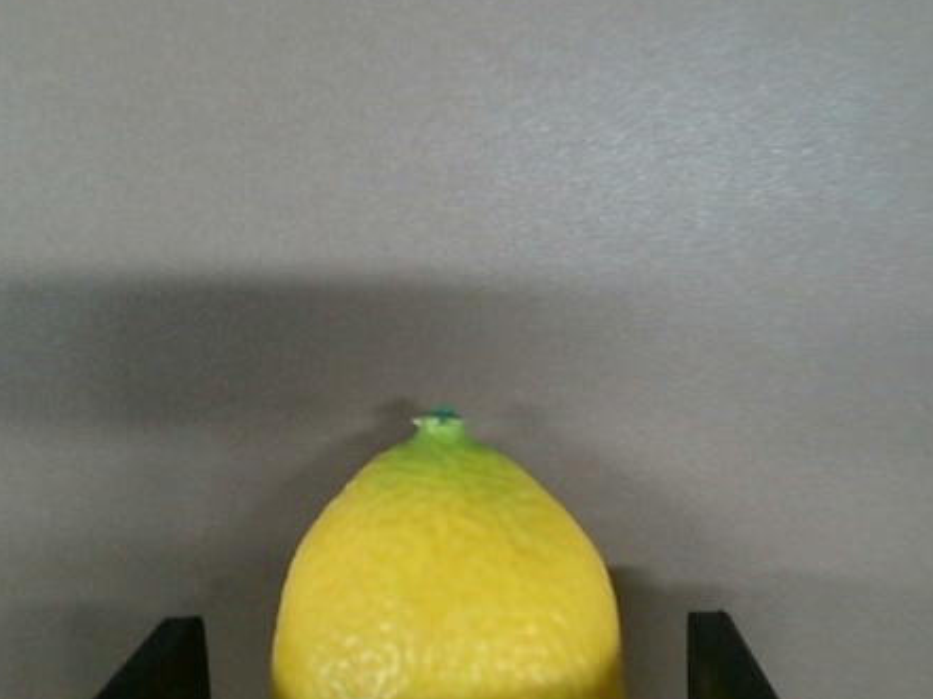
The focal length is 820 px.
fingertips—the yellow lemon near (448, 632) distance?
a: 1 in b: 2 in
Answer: b: 2 in
